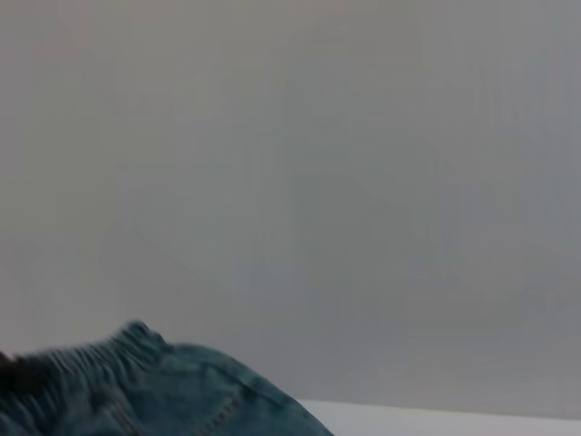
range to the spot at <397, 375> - 450 millimetres
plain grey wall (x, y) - <318, 182>
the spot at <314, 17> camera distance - 400 millimetres
